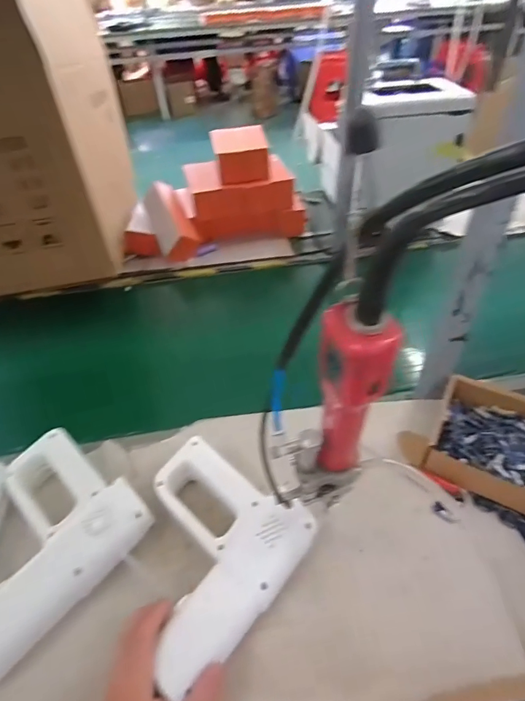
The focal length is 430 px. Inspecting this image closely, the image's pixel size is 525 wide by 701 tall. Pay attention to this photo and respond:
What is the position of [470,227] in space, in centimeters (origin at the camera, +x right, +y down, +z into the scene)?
(22.6, -13.3, 46.9)

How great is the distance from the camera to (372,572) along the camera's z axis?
1.530 feet

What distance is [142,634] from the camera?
385mm

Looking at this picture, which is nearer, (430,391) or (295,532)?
(295,532)

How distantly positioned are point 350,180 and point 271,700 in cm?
85.2

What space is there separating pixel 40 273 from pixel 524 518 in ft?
2.777

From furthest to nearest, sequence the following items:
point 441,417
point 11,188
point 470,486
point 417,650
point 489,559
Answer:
point 11,188 > point 441,417 > point 470,486 > point 489,559 > point 417,650

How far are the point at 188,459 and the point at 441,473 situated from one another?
319mm

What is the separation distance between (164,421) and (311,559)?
442 millimetres

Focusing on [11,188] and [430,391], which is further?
[11,188]

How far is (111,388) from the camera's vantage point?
76.7cm

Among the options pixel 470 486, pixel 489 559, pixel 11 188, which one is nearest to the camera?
pixel 489 559

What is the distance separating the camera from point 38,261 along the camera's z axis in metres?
0.783

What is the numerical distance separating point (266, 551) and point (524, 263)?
3.719 feet

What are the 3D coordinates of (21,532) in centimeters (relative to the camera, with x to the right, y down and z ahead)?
(-29.5, 22.2, 51.7)

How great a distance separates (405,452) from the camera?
58.5 centimetres

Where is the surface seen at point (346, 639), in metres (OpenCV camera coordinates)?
(0.084, 0.292, 0.430)

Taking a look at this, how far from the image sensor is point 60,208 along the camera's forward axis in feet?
2.468

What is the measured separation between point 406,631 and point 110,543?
0.318m

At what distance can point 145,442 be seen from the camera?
60.1cm

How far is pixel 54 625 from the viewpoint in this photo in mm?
410

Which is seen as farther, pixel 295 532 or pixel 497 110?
pixel 497 110

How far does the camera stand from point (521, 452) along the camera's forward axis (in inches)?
20.63
